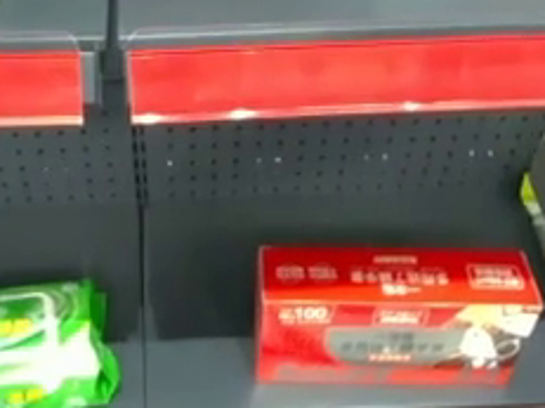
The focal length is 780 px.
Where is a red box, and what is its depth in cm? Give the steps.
Pixel: (397, 314)
Opposite edges: (255, 314), (539, 314)
Apparent span = 539 - 255 = 284 px
Real span ≈ 24.0 cm
Depth = focal length * real span / apparent span = 780 * 24.0 / 284 = 65.9 cm
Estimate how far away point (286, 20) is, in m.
0.42
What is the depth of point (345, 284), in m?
0.67
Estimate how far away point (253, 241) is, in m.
0.88
